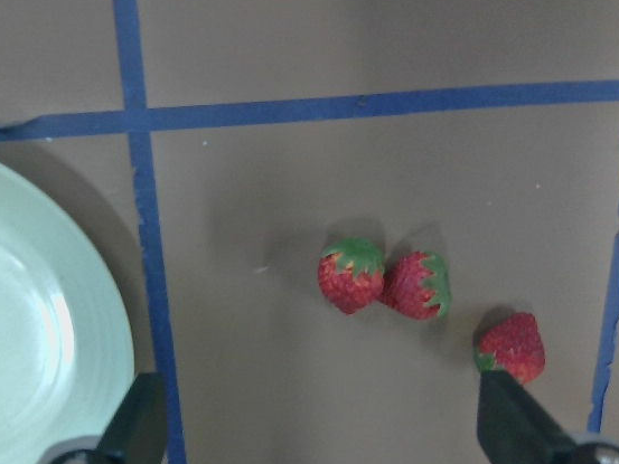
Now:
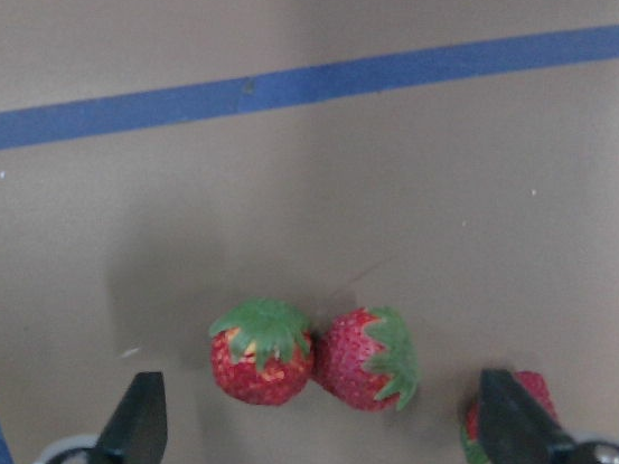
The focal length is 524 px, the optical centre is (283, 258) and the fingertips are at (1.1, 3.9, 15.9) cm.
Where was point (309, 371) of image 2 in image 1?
[381, 288]
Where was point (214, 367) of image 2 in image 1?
[320, 278]
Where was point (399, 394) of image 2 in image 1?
[439, 305]
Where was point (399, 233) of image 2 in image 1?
[445, 205]
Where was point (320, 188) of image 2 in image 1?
[399, 170]
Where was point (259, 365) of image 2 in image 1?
[354, 275]
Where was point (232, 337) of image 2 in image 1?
[337, 258]
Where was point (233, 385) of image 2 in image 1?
[335, 288]
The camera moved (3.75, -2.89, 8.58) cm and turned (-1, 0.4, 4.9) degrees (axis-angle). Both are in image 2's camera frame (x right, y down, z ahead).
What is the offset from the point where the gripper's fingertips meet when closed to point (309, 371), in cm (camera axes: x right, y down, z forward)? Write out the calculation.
Same point in image 1: (381, 288)
Lens distortion: small
Without the rotation = (381, 288) rotated by (1, -0.4, -4.9) degrees = (379, 271)
Parallax in y = 271 - 371 = -100 px
Pixels from centre = 271 - 258 = 13 px
Depth = (focal length · move down - pixels from centre · move ahead) / parallax = (524 · (-2.89) - 13 · 8.58) / (-100) = (-1514.36 - 111.54) / (-100) = -1625.9 / (-100) = 16.3 cm
Right of the camera = (x - centre x) · depth / focal length = (309 - 283) · 16.3 / 524 = 0.8 cm
Down from the camera = (y - centre y) · depth / focal length = (371 - 258) · 16.3 / 524 = 3.5 cm
From the fingertips = (right, down, depth) - fingertips = (0.8, 3.5, 16.3) - (1.1, 3.9, 15.9) = (-0.3, -0.4, 0.4) cm
Between the fingers? yes
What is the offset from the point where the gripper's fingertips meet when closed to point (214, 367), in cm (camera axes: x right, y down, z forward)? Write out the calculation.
Same point in image 1: (320, 278)
Lens distortion: small
Without the rotation = (320, 278) rotated by (1, -0.4, -4.9) degrees = (317, 266)
Parallax in x = 317 - 214 = 103 px
Pixels from centre = 317 - 283 = 34 px
Depth = (focal length · move right - pixels from centre · move ahead) / parallax = (524 · 3.75 - 34 · 8.58) / 103 = (1965 - 291.72) / 103 = 1673.28 / 103 = 16.2 cm
Right of the camera = (x - centre x) · depth / focal length = (214 - 283) · 16.2 / 524 = -2.1 cm
Down from the camera = (y - centre y) · depth / focal length = (367 - 258) · 16.2 / 524 = 3.4 cm
From the fingertips = (right, down, depth) - fingertips = (-2.1, 3.4, 16.2) - (1.1, 3.9, 15.9) = (-3.2, -0.5, 0.3) cm
Between the fingers? maybe
